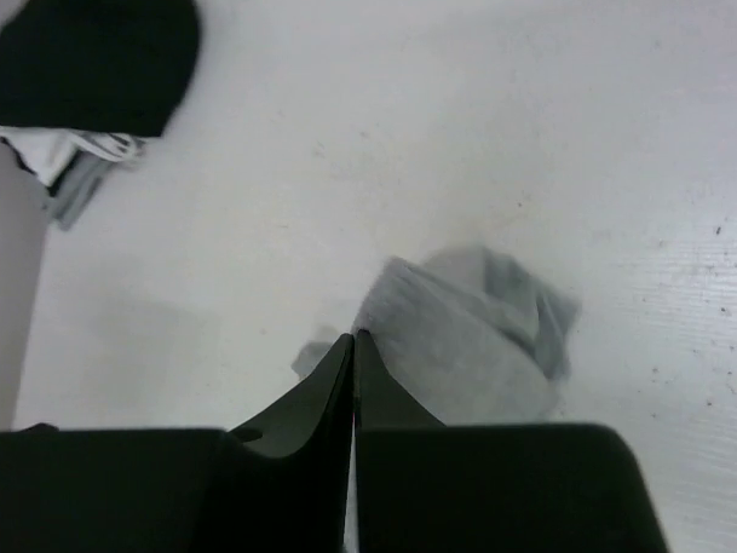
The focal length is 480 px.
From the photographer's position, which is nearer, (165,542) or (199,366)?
(165,542)

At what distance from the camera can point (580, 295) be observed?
0.266 m

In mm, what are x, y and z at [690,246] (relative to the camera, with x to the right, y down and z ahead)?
(166, -16, 242)

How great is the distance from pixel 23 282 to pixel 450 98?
0.603 m

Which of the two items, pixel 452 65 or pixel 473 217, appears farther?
pixel 452 65

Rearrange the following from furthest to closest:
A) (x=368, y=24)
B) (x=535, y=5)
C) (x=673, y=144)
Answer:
(x=368, y=24)
(x=535, y=5)
(x=673, y=144)

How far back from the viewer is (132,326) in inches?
18.82

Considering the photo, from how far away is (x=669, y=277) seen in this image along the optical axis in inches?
9.65

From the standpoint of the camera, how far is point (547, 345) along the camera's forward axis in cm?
26.9

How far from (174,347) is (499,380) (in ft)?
1.010

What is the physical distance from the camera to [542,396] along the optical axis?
266 millimetres

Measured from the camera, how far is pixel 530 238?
0.935 ft

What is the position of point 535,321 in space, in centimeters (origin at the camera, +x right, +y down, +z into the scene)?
(9.6, 2.6, 27.2)

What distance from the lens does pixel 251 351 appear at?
390 millimetres

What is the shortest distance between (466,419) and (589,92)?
7.98 inches

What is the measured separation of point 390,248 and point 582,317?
0.436ft

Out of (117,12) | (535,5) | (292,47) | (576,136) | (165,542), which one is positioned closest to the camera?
(165,542)

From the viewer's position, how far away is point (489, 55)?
1.034ft

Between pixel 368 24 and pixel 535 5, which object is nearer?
pixel 535 5

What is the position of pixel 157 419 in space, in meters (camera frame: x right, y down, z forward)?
(-0.196, 0.133, 0.439)

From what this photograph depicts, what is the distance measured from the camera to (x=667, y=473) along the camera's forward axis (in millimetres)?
234

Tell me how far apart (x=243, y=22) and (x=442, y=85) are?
9.20 inches

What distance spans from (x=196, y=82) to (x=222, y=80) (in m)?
0.039
